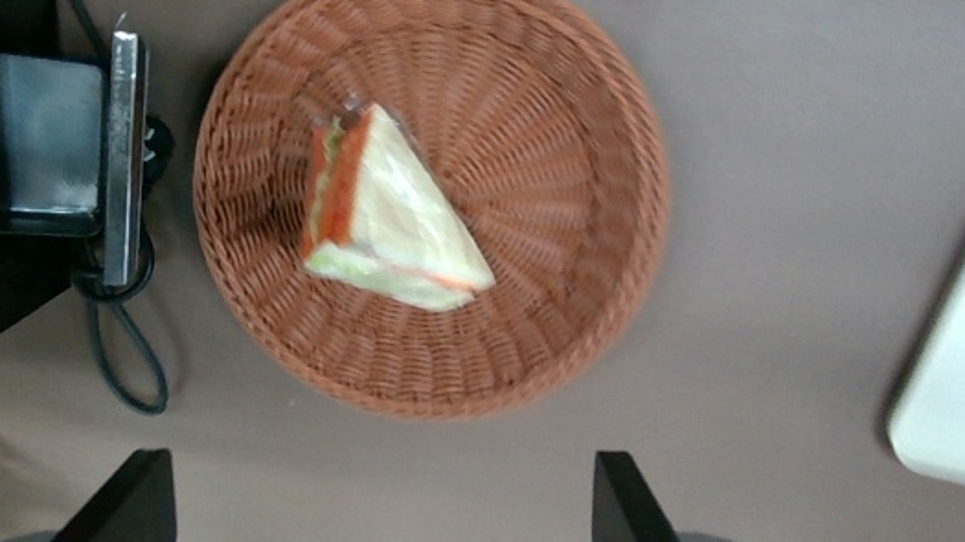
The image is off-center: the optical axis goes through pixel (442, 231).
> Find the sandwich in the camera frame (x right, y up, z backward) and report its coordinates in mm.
-28, 6, -401
